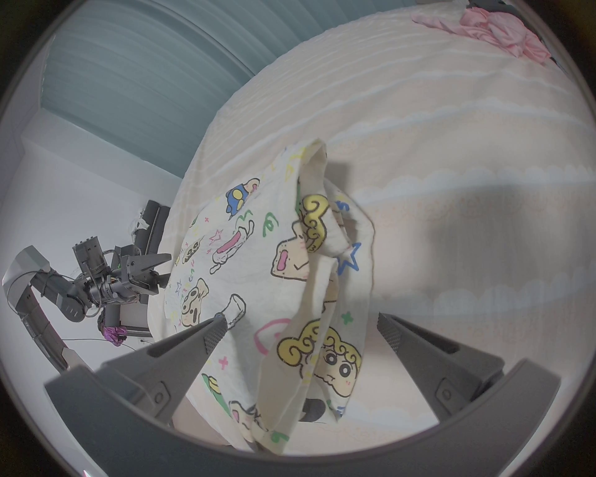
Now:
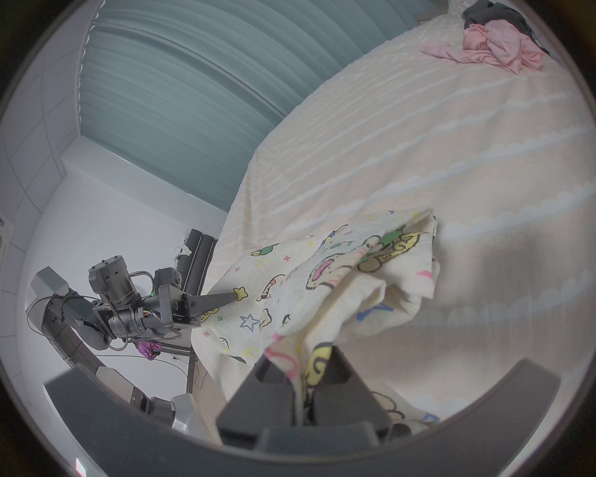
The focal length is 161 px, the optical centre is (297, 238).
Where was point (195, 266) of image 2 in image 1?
[153, 241]
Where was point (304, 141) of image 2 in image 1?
[266, 94]
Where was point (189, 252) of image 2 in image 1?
[146, 226]
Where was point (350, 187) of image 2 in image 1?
[306, 132]
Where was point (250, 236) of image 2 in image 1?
[196, 202]
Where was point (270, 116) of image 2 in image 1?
[239, 76]
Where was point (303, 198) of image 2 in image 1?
[252, 150]
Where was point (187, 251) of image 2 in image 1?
[144, 225]
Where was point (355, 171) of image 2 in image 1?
[315, 115]
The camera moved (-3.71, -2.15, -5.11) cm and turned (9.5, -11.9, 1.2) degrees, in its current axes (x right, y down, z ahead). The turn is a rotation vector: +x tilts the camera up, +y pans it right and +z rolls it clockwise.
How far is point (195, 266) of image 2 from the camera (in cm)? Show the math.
In image 1: (153, 241)
Lens distortion: too large to triangulate
Estimated depth: about 181.3 cm
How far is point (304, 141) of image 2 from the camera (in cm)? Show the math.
In image 1: (266, 94)
Lens distortion: too large to triangulate
Estimated depth: about 49.6 cm
